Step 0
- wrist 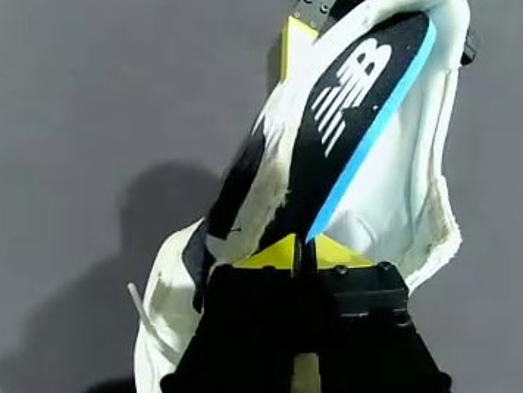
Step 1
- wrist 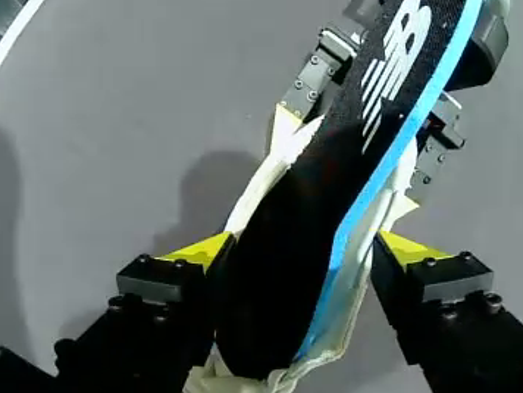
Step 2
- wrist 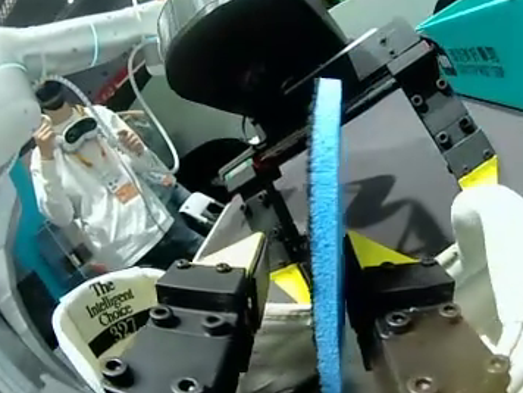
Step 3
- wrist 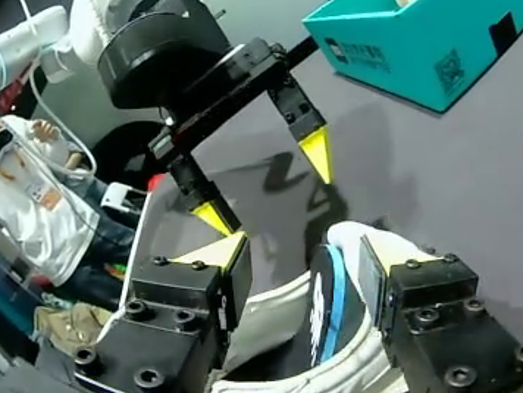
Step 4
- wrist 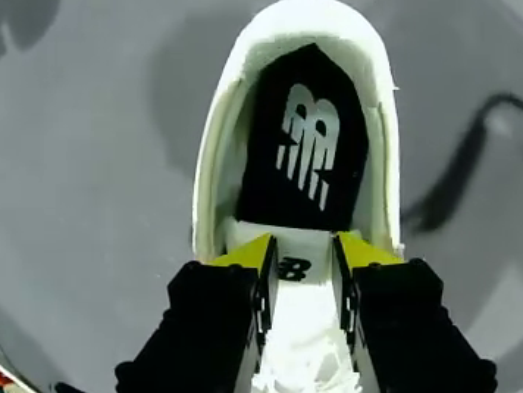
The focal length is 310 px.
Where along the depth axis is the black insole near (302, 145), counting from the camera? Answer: About 15.0 centimeters.
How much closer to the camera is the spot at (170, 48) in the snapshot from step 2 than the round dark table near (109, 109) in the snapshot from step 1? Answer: 14.9 centimeters.
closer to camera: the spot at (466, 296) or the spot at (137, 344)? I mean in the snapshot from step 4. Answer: The spot at (466, 296).
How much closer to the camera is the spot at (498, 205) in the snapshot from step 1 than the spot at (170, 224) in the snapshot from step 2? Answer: 104.9 centimeters.
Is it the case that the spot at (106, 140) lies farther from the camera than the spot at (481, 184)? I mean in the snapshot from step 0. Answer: No.
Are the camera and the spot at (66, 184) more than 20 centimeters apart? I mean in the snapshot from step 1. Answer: Yes.
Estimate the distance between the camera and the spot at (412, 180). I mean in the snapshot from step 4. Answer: About 19.2 centimeters.
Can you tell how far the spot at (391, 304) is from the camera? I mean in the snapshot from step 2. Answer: About 7.5 centimeters.
